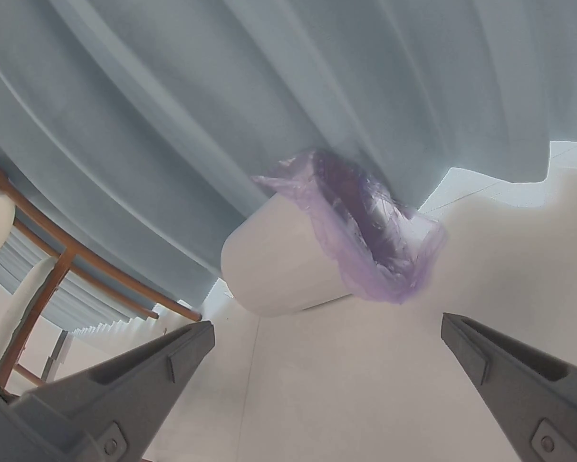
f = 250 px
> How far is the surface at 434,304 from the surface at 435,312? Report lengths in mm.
12
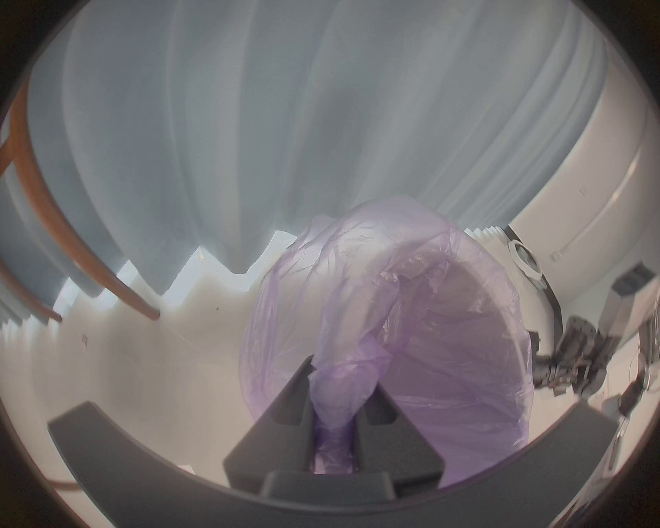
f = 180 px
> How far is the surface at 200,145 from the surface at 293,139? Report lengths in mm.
157
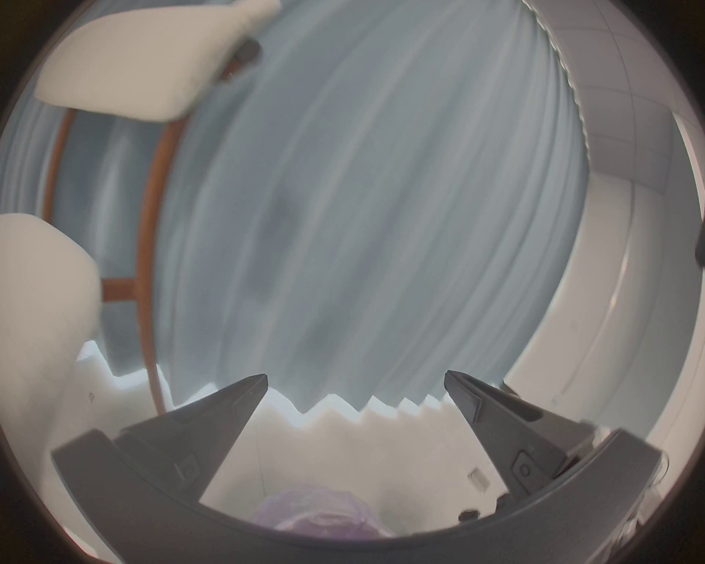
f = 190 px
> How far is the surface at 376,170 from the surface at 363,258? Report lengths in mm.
206
